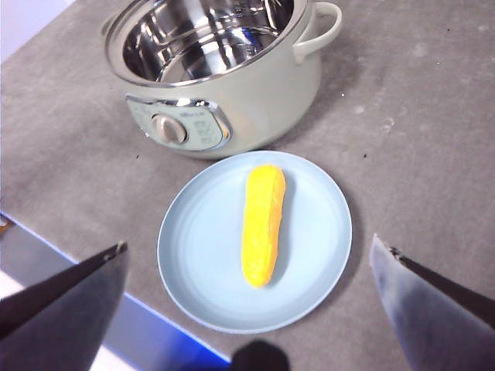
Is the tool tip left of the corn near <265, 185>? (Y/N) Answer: Y
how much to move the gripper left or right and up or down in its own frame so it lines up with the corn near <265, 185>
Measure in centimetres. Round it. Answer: right by 1 cm; down by 6 cm
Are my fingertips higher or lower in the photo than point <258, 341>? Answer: higher
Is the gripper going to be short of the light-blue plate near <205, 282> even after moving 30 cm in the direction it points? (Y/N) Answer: N
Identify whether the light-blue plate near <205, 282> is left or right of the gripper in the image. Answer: left
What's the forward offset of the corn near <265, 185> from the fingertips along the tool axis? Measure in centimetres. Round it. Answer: 22 cm
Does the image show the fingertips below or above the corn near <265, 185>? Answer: below
